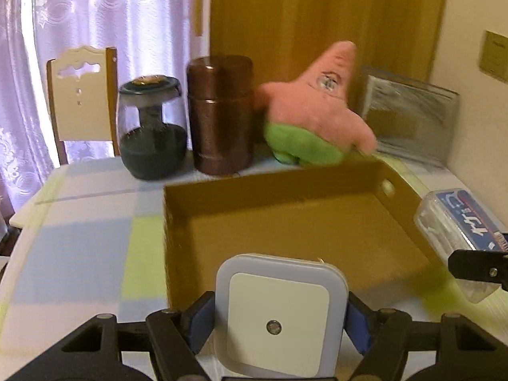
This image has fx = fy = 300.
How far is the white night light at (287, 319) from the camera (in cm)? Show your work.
Actual span ~ 5.6 cm
Endpoints: (215, 310), (343, 327)
Span in the image = sqrt((343 - 215)**2 + (327 - 310)**2) = 129 px
Depth = focal length * actual span / span in the image = 300 * 5.6 / 129 = 13.0 cm
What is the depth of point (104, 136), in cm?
98.1
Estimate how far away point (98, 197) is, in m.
0.431
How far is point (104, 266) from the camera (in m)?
0.330
